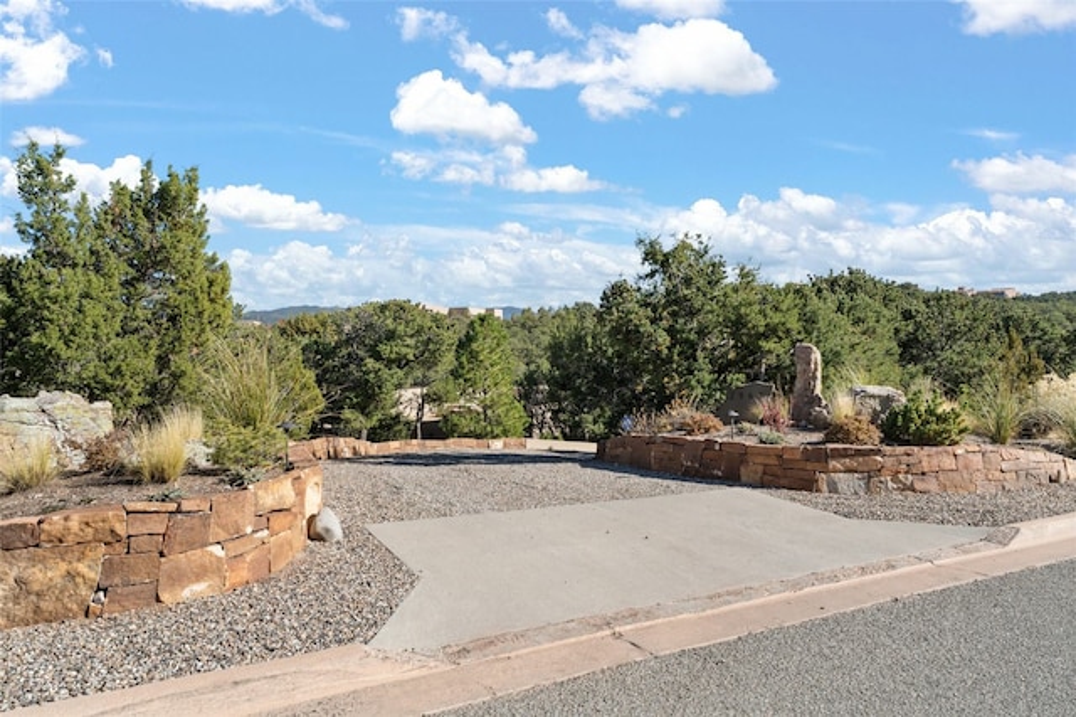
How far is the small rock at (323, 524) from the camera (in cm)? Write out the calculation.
Edge pixels: (325, 506), (325, 542)
True size: about 30.4 cm
Size in the image = 542 - 506 = 36 px
Focal length: about 740 px
Distance from the camera = focal length * true size / size in the image = 740 * 30.4 / 36 = 624.9 cm
